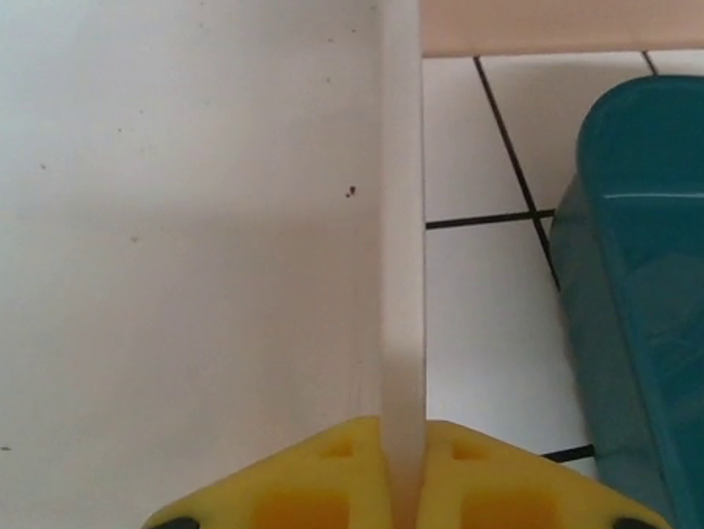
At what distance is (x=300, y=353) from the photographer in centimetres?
14.4

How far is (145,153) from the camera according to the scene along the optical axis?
162 millimetres

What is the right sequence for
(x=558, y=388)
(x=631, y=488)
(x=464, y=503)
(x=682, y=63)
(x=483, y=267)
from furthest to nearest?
(x=682, y=63) → (x=483, y=267) → (x=558, y=388) → (x=631, y=488) → (x=464, y=503)

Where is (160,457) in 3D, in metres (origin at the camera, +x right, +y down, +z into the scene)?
(-0.044, 0.044, 0.148)

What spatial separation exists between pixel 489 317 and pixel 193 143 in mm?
135

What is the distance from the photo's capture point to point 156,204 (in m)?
0.16

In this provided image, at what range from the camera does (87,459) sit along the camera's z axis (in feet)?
0.50

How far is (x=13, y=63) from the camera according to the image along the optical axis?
0.17 m

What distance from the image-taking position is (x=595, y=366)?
20.9 centimetres

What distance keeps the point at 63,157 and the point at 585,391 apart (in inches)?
7.28

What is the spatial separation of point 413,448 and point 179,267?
93 mm

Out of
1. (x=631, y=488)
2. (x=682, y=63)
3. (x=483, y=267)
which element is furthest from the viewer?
(x=682, y=63)

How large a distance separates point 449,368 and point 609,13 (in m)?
0.20

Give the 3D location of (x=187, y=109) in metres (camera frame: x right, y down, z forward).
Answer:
(-0.043, -0.041, 0.162)

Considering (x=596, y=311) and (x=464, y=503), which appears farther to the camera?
(x=596, y=311)

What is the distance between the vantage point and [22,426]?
15.5cm

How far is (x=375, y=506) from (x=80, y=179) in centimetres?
13.0

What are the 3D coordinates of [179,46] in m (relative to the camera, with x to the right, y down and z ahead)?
(-0.046, -0.058, 0.165)

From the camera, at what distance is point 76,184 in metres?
0.17

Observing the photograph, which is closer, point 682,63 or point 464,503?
point 464,503

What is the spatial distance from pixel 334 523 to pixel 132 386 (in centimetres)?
9.3

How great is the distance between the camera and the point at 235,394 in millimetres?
146

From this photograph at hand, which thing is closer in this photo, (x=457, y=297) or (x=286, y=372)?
(x=286, y=372)
